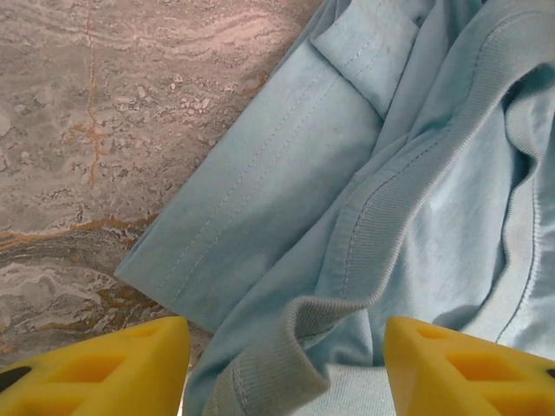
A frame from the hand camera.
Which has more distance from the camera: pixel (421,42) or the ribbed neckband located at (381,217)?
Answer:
Pixel (421,42) is further away.
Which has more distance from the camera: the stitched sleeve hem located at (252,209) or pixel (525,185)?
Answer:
Pixel (525,185) is further away.
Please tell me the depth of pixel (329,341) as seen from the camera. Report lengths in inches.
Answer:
Somewhere near 4.4 in.
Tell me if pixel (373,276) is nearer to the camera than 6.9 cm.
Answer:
no
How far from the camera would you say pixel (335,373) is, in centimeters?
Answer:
It's about 11.4 cm away.
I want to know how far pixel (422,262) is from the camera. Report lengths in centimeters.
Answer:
Close to 12.9 cm.
